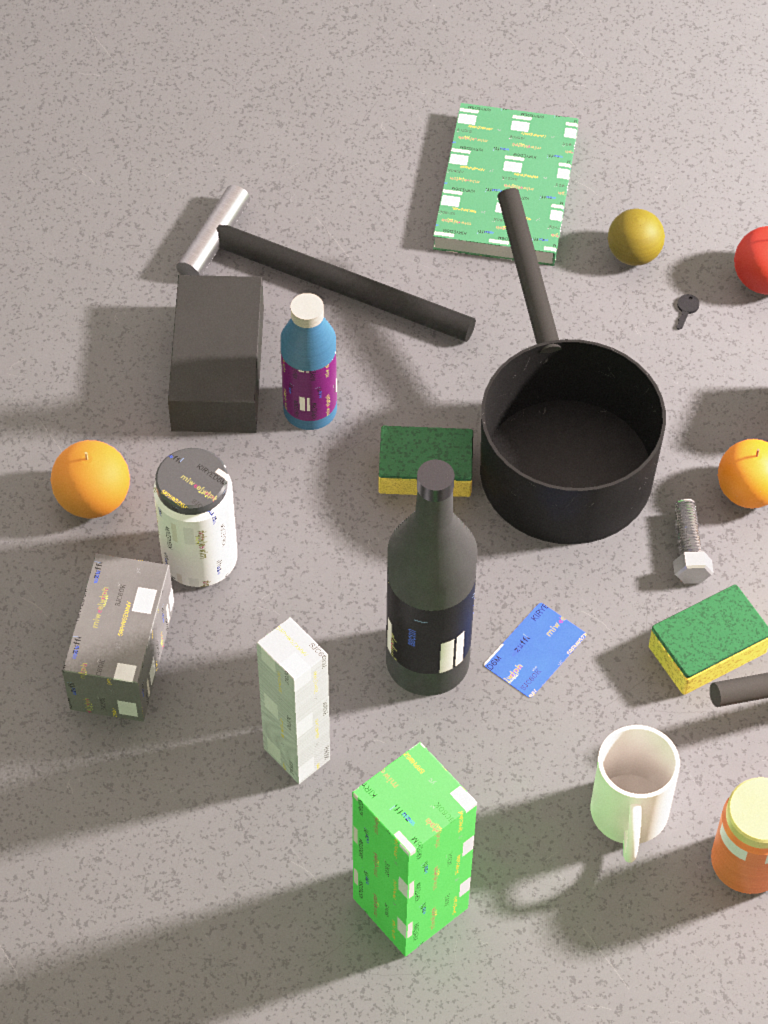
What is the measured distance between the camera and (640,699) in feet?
7.481

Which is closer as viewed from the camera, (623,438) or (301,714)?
(301,714)

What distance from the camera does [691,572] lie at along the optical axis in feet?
7.636

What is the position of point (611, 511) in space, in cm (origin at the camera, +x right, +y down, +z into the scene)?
(20.9, 0.0, 233.3)

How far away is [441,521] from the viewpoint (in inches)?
81.90

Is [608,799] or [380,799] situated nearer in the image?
[380,799]

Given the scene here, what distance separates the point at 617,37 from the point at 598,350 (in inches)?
19.31

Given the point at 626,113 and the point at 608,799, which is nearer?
the point at 608,799

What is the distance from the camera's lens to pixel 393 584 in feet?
7.069

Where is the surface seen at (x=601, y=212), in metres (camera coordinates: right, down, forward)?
(0.221, -0.305, 2.585)

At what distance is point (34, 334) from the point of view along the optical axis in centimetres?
249.6

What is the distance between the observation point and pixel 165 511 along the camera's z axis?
2245 mm

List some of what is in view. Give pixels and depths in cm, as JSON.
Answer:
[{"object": "box", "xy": [118, 637], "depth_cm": 222.8}, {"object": "hammer", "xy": [310, 269], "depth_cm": 251.3}]

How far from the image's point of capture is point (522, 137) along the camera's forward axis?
2610 mm

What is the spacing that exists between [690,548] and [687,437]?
0.142 metres

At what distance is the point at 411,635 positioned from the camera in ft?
7.209

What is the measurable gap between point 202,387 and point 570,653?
431 millimetres

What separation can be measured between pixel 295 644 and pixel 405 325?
1.693 feet
